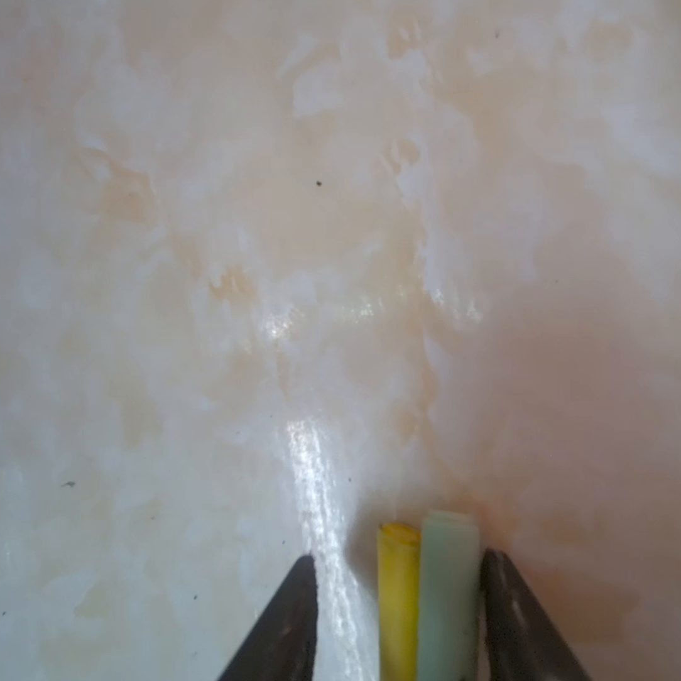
Operator: Hooking the light green cap at x=445, y=604 and towing it leftward across the picture would take it which way, toward the centre or away from the centre?
Robot: toward the centre
Operator: Which direction, left or right, would you tug the light green cap at x=445, y=604 to get it farther from the middle of the image?
Robot: right
